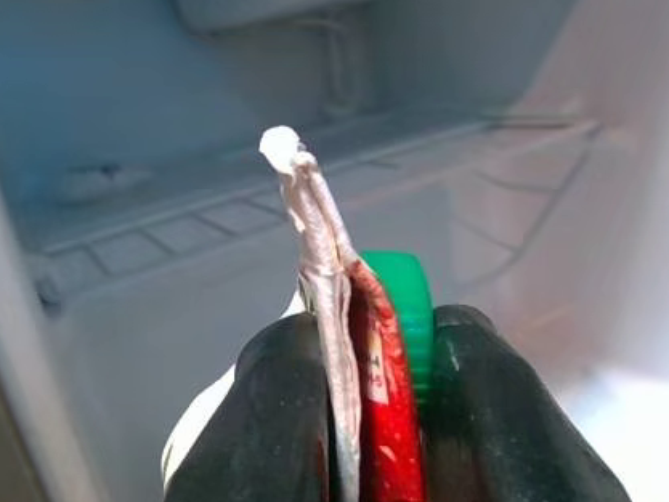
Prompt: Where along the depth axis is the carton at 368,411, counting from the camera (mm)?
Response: about 74 millimeters

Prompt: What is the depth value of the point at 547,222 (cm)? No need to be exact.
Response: about 48 centimeters

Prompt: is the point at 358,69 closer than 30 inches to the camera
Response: yep

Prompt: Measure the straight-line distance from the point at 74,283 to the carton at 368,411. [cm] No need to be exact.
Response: about 25 centimeters

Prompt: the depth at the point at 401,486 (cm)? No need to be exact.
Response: about 7 centimeters

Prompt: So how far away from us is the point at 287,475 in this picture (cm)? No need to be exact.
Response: about 6 centimeters

